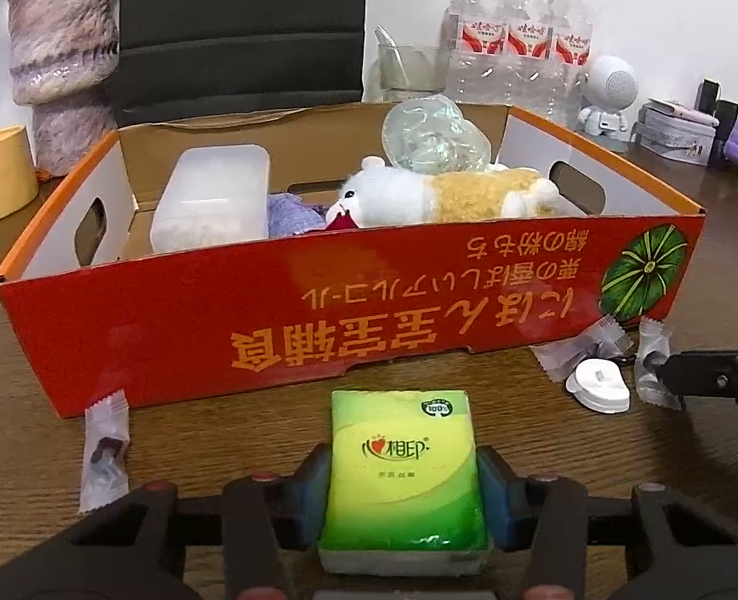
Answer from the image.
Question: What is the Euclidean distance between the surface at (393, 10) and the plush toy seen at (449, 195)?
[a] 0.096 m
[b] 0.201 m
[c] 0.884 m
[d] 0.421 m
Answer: d

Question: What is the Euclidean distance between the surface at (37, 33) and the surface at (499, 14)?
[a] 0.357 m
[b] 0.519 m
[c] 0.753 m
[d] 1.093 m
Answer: b

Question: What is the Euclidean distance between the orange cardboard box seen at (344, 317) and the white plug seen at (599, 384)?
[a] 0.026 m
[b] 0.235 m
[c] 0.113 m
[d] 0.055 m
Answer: c

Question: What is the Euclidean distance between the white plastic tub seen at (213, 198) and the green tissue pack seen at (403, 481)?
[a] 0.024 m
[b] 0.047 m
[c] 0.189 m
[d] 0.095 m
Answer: c

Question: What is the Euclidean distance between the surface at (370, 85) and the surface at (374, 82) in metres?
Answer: 0.007 m

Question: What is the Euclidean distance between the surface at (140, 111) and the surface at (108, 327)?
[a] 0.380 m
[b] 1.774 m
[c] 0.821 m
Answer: a

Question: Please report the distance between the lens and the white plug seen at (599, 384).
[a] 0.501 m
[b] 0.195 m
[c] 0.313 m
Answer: b

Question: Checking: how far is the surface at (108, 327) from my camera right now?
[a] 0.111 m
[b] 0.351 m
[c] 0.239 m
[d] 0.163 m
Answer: d

